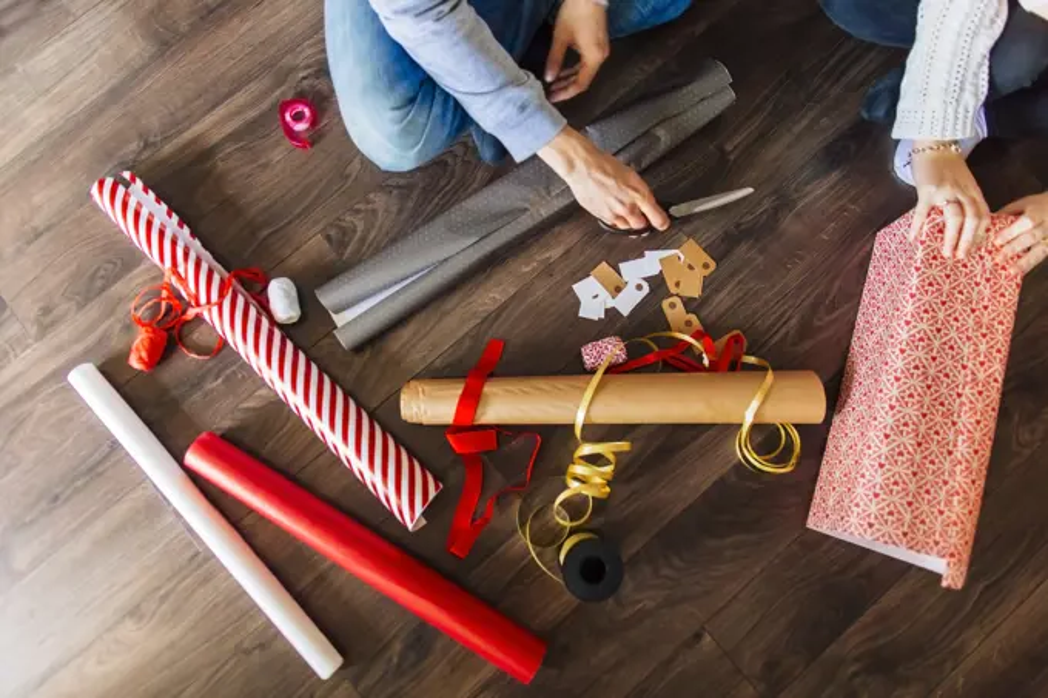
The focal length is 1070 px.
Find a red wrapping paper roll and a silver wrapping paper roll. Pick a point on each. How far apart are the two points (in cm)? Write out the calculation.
Red wrapping paper roll: at (367, 558), depth ≈ 134.6 cm
Silver wrapping paper roll: at (509, 211), depth ≈ 140.6 cm
Difference across the image ≈ 47.9 cm
Depth difference = 140.6 − 134.6 = 6.0 cm
Straight-line distance = √(difference across the image² + depth difference²) = √(47.9² + 6.0²) = 48.3 cm
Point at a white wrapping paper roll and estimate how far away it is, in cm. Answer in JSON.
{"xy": [205, 518], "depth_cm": 137.9}
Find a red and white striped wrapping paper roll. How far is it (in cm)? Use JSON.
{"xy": [273, 352], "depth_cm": 138.1}
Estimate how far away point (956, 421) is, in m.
1.249
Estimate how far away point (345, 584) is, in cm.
139.5
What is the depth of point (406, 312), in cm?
141.6
